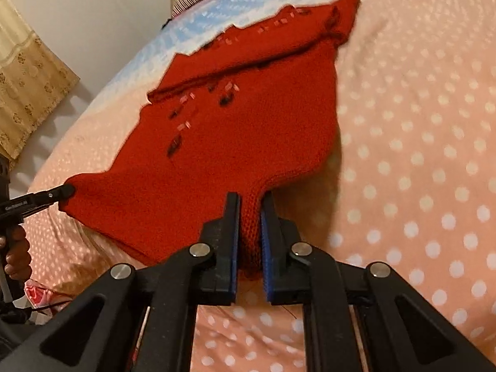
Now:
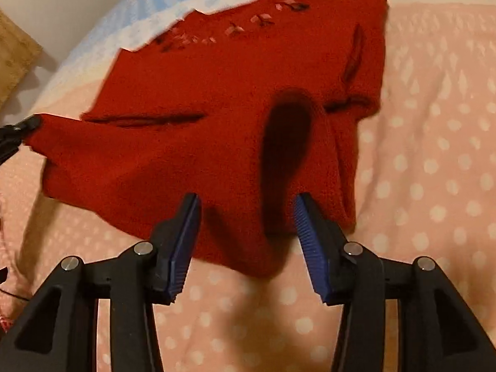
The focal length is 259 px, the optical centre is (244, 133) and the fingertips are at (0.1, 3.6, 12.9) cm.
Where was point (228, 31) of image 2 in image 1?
[259, 31]
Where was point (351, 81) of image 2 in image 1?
[331, 29]
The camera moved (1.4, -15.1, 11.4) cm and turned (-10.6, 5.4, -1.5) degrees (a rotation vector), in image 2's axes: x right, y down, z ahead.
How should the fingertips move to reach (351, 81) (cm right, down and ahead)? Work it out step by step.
Same point in image 1: (331, 29)
Lens distortion: too large to triangulate
Estimated depth: about 16.9 cm
Right of the camera: about 7.6 cm
Down from the camera: about -3.7 cm
Offset = (right, down, depth) - fingertips = (7.6, -3.7, 16.9) - (0.1, 3.6, 12.9) = (7.5, -7.3, 4.0) cm
Between the fingers? no
